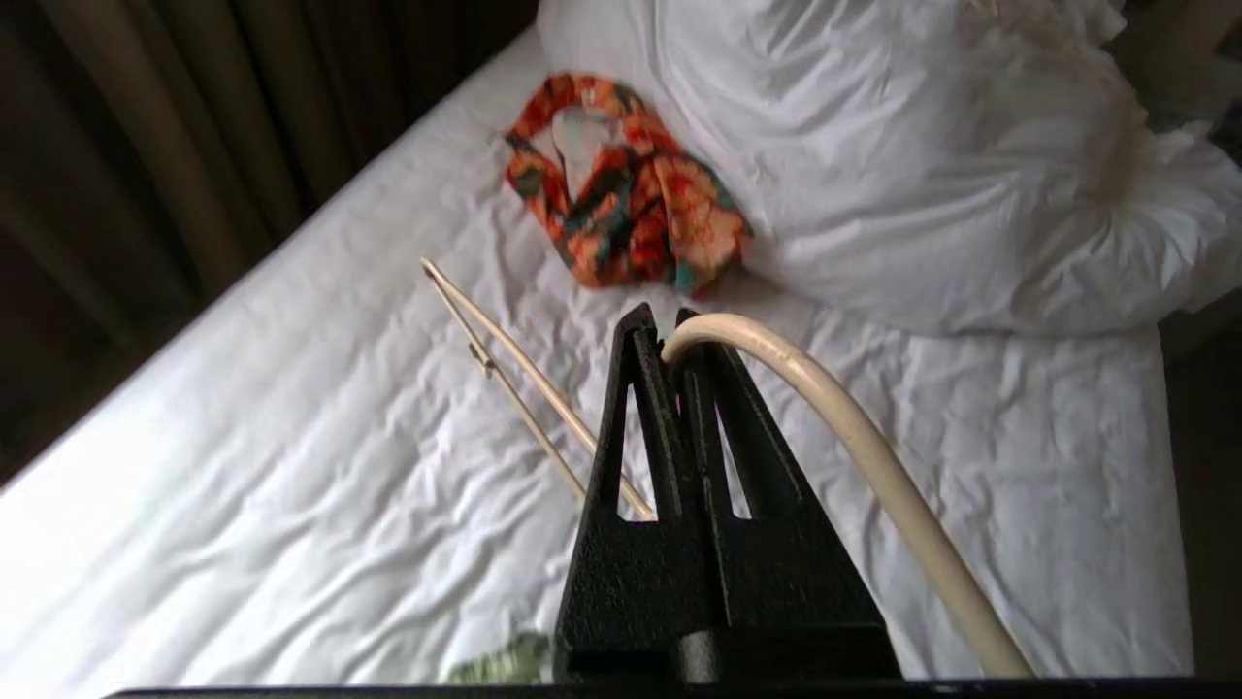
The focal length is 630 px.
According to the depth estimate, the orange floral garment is 80.3cm from the camera.
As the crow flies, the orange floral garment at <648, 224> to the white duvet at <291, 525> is 52.7cm.
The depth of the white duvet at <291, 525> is 62.0cm.
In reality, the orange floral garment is 22.1cm wide.
